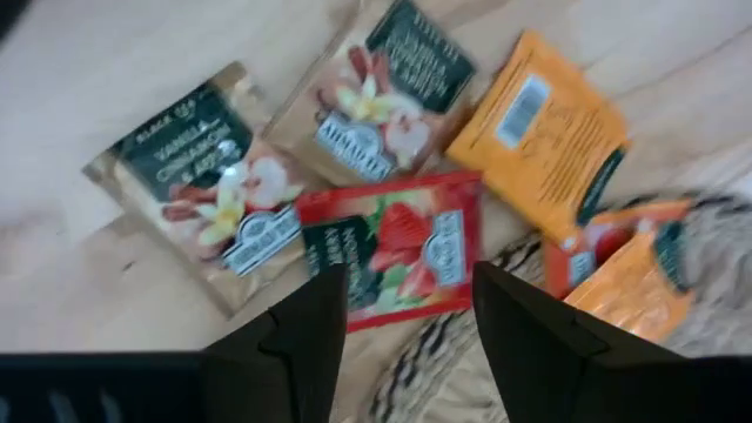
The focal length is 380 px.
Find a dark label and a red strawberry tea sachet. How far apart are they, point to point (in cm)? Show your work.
Dark label: pixel (431, 71), depth: about 15.1 cm
Red strawberry tea sachet: pixel (395, 228), depth: about 15.8 cm
Difference in the image plane: about 6.5 cm
Depth difference = 15.8 - 15.1 = 0.7 cm
Total distance = sqrt(difference in the image plane^2 + depth difference^2) = sqrt(6.5^2 + 0.7^2) = 6.5 cm
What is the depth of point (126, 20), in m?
0.127
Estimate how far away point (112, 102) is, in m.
0.131
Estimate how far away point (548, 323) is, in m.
0.069
